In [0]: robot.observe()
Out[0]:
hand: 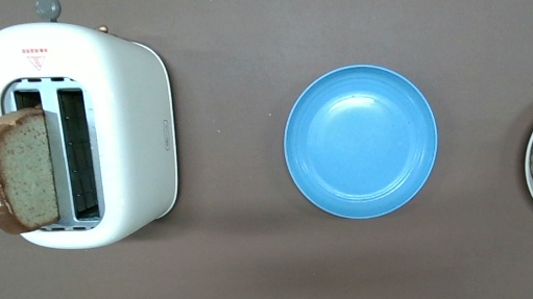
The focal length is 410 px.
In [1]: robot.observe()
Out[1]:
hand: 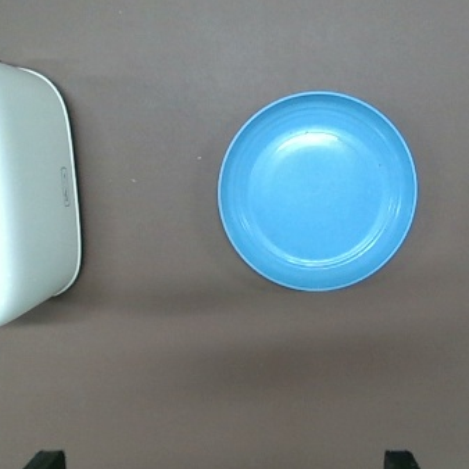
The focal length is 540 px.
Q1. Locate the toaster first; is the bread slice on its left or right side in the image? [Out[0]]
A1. left

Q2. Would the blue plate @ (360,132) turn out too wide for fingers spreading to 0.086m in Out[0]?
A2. Yes

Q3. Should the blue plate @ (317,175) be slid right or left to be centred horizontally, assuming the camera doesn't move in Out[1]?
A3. left

